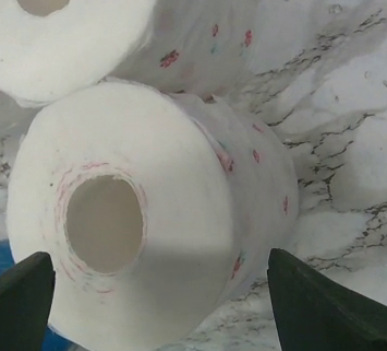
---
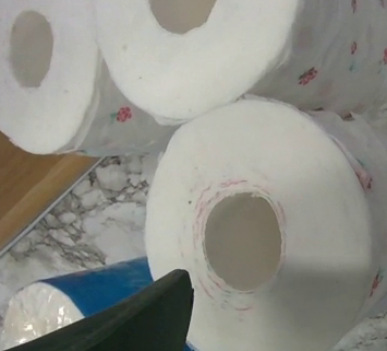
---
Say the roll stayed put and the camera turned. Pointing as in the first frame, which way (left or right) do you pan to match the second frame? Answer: left
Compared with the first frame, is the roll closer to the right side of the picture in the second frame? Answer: yes
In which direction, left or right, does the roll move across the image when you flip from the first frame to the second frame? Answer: right
